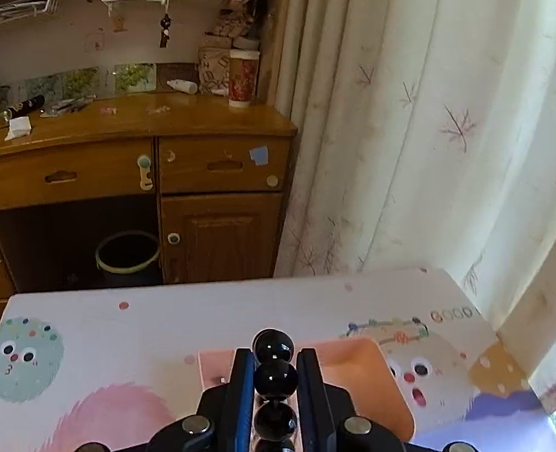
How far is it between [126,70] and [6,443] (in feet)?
3.95

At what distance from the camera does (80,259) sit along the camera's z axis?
1184 millimetres

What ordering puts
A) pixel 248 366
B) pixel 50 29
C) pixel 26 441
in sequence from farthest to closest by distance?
pixel 50 29
pixel 26 441
pixel 248 366

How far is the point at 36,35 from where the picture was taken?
859 mm

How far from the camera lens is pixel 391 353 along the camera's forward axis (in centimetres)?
36.2

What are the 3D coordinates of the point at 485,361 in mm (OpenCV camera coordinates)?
(275, 166, 364)

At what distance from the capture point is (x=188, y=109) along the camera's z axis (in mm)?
898

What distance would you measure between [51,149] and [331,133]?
0.64m

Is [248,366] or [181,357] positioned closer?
[248,366]

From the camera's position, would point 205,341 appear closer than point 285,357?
No

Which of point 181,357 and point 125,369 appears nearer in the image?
point 125,369

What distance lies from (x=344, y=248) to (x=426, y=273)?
0.588 ft

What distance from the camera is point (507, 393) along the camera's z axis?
319mm

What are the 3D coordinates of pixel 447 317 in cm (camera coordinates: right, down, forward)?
(24.2, 12.1, 42.8)

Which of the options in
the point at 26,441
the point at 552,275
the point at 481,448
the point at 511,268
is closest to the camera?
the point at 26,441

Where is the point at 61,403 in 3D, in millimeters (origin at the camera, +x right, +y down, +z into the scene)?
(-209, 163, 247)

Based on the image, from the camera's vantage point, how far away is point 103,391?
0.889ft

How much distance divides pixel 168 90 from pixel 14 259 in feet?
2.53

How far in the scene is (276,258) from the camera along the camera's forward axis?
1.00 meters

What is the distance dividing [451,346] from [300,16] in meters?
0.85

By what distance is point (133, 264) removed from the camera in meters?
1.09

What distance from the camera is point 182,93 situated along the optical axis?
1.09 m

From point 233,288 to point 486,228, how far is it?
36.9 cm
